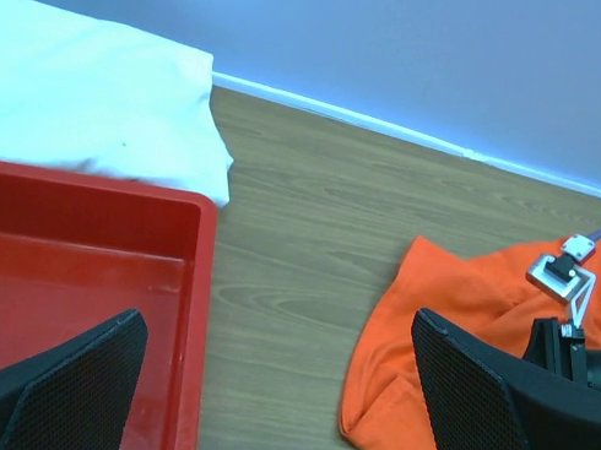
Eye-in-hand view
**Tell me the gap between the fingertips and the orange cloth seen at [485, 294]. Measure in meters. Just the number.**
0.417

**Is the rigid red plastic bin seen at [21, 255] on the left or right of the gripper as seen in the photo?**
left

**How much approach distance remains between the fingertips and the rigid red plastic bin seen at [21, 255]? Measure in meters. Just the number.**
0.185

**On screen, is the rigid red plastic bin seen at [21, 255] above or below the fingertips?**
above

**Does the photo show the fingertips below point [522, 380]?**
no

